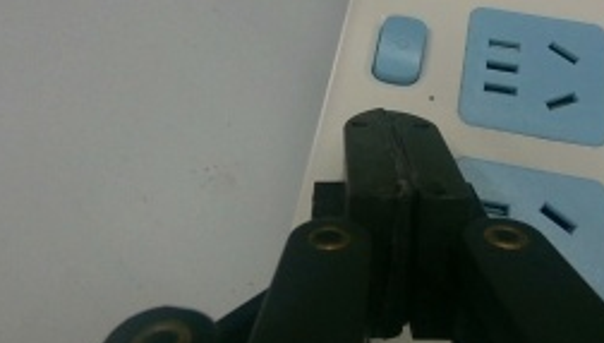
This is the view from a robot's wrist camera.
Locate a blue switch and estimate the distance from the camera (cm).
<401, 49>, 12.3 centimetres
